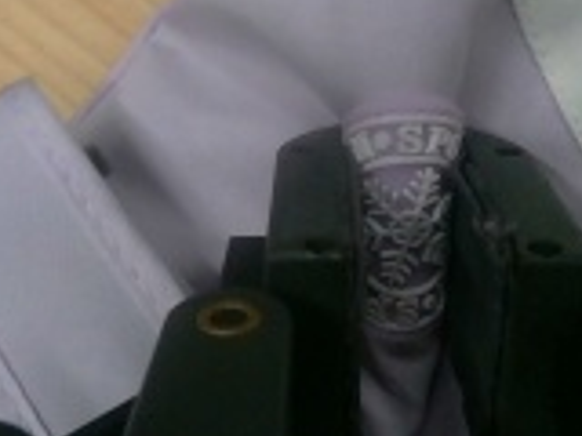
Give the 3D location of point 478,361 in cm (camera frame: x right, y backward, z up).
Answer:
(2.0, -8.3, -1.5)

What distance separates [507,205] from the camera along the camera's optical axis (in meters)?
0.08

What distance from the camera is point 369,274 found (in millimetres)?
96

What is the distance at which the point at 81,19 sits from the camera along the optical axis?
0.586 ft

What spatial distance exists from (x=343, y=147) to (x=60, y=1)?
0.360 feet

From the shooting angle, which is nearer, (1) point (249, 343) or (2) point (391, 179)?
(1) point (249, 343)

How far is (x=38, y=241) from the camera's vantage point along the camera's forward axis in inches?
3.66

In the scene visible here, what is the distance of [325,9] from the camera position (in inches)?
3.84

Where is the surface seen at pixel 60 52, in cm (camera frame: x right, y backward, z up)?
(-5.2, -17.7, 3.7)

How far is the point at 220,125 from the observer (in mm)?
114

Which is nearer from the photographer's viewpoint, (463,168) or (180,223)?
(463,168)

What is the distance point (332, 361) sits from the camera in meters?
0.08

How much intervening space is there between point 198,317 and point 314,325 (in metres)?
0.01

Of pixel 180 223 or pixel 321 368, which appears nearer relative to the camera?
pixel 321 368

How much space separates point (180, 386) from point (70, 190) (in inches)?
1.61

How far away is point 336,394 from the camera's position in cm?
7.7

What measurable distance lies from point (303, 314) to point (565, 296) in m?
0.03

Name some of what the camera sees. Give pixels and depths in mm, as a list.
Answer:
- small woven label [401,245]: 95 mm
